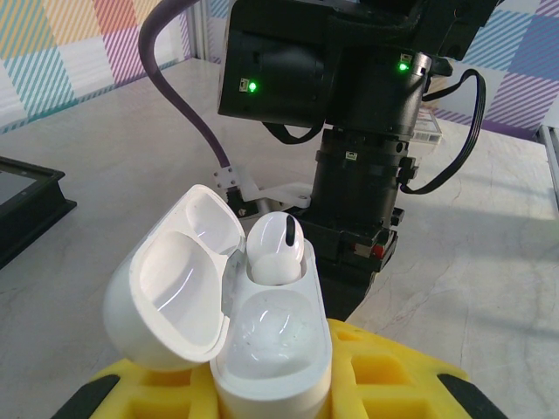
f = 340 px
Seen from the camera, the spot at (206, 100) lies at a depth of 60.0 centimetres.
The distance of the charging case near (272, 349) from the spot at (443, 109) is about 72.5 centimetres.
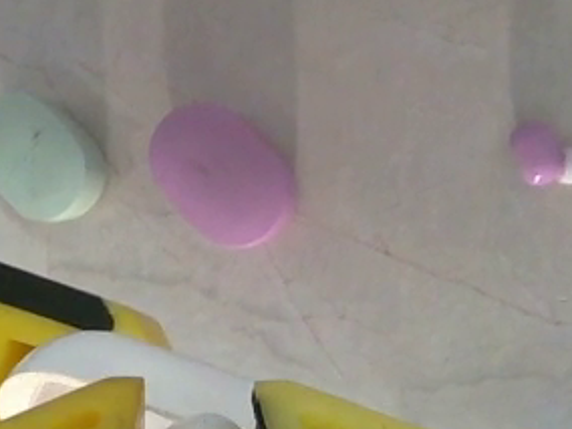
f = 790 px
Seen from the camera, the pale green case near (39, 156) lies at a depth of 30.7 centimetres.
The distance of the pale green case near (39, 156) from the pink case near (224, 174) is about 7.9 centimetres.
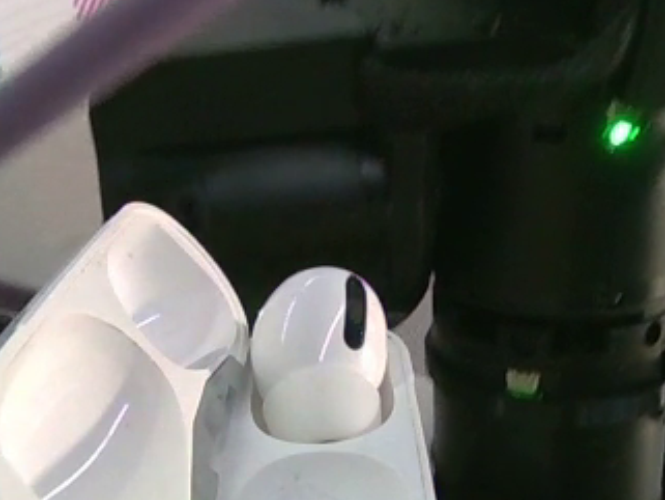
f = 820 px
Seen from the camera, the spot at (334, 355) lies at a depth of 8.2 centimetres.
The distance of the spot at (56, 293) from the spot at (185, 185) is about 7.7 centimetres.
